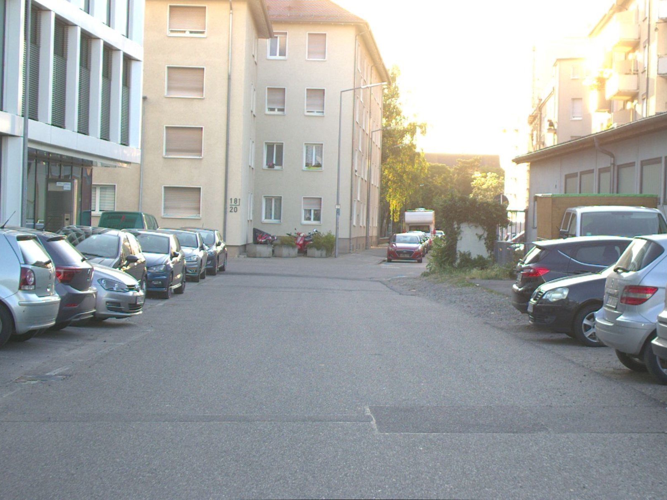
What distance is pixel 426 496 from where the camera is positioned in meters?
8.21

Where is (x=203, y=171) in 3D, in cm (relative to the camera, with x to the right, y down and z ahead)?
(-599, -361, 6583)

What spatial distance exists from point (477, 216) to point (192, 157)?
2162cm

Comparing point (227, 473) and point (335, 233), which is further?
point (335, 233)

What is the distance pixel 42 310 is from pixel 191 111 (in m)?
49.3

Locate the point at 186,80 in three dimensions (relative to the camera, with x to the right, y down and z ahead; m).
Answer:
(-6.81, -7.78, 66.05)

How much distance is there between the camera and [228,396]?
12997mm

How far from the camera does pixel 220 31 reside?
6569 centimetres

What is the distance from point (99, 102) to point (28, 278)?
25684mm

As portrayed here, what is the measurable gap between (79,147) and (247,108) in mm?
26409

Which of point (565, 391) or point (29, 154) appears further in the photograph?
point (29, 154)

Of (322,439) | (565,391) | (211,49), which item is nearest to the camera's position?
(322,439)

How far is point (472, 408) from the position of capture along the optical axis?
12.2m

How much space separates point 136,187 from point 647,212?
43.3 meters

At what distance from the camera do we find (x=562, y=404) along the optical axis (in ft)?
41.1

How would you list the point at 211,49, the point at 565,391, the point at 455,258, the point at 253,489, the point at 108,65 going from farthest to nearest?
the point at 211,49 > the point at 455,258 > the point at 108,65 > the point at 565,391 > the point at 253,489

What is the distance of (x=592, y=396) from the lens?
42.9ft

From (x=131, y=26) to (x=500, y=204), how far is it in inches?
529

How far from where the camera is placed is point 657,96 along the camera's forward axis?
7669 centimetres

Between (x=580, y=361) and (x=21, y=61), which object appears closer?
(x=580, y=361)

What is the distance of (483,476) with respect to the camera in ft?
29.0

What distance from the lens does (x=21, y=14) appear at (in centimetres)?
3433

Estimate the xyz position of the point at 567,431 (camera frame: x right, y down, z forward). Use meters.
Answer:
(1.77, 1.37, 10.77)
